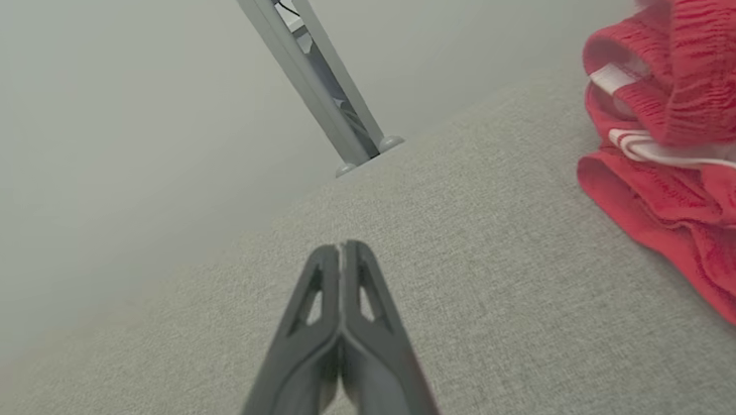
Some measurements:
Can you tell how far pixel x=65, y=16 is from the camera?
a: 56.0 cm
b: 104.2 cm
a
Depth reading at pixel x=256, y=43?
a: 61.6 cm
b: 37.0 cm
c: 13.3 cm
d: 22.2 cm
a
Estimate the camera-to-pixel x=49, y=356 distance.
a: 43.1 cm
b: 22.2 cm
a
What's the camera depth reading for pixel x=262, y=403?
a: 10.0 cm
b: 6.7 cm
b
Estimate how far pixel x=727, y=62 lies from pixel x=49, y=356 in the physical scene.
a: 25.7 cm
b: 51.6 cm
b
